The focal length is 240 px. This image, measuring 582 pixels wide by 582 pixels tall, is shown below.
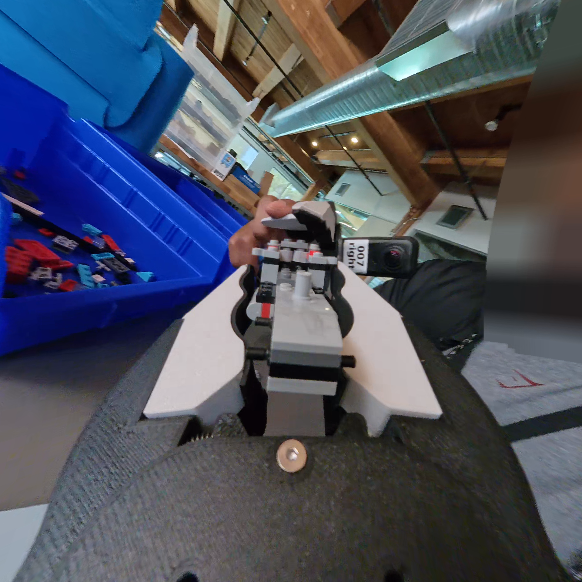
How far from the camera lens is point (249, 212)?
160.8 cm

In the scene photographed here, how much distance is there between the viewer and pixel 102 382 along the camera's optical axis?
0.169 meters

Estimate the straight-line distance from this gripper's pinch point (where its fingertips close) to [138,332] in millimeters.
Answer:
170

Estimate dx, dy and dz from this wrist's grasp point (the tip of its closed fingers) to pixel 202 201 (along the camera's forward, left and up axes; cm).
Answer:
(37.0, 19.1, 17.6)

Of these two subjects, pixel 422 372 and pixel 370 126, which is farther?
pixel 370 126

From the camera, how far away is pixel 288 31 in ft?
9.797

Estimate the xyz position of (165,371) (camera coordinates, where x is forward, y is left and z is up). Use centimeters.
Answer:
(7.2, 3.7, -2.4)

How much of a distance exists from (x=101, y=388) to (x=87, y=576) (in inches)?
6.38

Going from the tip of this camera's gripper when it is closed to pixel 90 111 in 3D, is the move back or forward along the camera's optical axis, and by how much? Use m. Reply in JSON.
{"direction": "forward", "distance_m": 0.211}

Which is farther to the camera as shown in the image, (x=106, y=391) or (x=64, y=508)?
(x=106, y=391)

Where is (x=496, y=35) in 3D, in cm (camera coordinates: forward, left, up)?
(133.2, -112.4, 139.4)

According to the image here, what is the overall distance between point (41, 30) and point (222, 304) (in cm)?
49.6

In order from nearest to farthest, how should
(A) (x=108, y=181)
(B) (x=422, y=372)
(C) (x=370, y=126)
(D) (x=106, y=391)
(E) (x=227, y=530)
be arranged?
(E) (x=227, y=530), (B) (x=422, y=372), (D) (x=106, y=391), (A) (x=108, y=181), (C) (x=370, y=126)

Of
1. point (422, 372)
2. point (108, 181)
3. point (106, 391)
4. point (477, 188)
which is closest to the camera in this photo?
point (422, 372)

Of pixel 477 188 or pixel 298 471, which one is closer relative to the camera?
pixel 298 471

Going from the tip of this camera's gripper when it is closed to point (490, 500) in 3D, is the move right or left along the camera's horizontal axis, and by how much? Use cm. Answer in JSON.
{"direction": "right", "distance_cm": 3.8}

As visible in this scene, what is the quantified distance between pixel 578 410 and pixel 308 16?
165.07 inches

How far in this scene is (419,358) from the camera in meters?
0.076

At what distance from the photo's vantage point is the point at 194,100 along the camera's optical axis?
134.9cm

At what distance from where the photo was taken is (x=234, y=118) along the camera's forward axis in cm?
150.2

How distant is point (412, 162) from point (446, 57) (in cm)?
276.1

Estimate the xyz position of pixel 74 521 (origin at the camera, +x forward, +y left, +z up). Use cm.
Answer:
(4.5, 4.0, -4.2)

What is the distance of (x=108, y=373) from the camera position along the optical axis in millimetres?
176

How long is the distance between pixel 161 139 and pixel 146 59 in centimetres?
114.9

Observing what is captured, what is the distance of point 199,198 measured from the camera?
1.717 feet

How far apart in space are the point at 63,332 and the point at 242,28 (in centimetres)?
672.4

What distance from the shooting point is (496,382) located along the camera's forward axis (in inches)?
11.83
